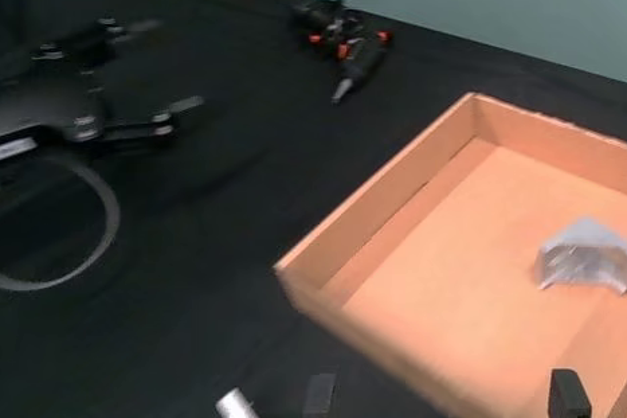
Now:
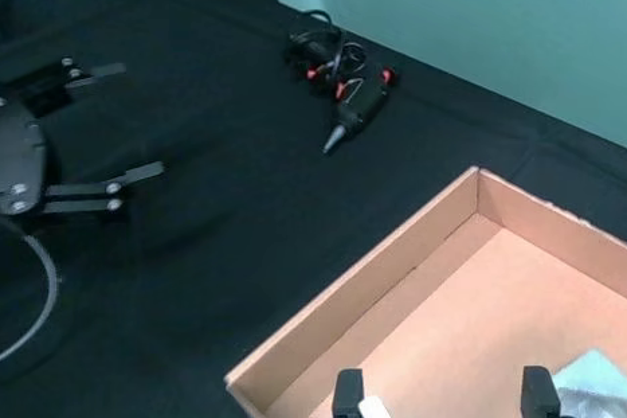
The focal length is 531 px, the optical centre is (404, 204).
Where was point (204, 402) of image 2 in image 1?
[258, 300]
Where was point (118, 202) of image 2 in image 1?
[168, 128]
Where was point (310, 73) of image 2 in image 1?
[314, 37]
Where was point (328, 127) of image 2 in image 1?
[335, 81]
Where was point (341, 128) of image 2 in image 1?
[348, 80]
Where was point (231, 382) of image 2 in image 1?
[283, 267]
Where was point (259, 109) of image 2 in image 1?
[271, 74]
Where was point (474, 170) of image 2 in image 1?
[470, 95]
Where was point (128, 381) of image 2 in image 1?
[189, 291]
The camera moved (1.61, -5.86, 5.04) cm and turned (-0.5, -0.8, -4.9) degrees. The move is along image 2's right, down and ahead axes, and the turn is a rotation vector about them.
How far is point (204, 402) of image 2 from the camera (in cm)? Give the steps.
Match in image 1: (258, 300)
Lens distortion: small
Without the rotation = (258, 300) rotated by (0.5, 0.8, 4.9) degrees = (259, 282)
Parallax in y = 282 − 402 = -120 px
Pixels from centre = 282 − 204 = 78 px
Depth = (focal length × move down − pixels from centre × move ahead) / parallax = (531 × (-5.86) − 78 × 5.04) / (-120) = (-3111.66 − 393.12) / (-120) = -3504.78 / (-120) = 29.2 cm
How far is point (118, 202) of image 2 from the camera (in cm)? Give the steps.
Match in image 1: (168, 128)
Lens distortion: small
Without the rotation = (168, 128) rotated by (0.5, 0.8, 4.9) degrees = (184, 104)
Parallax in y = 104 − 202 = -98 px
Pixels from centre = 104 − 204 = -100 px
Depth = (focal length × move down − pixels from centre × move ahead) / parallax = (531 × (-5.86) − (-100) × 5.04) / (-98) = (-3111.66 − (-504)) / (-98) = -2607.66 / (-98) = 26.6 cm
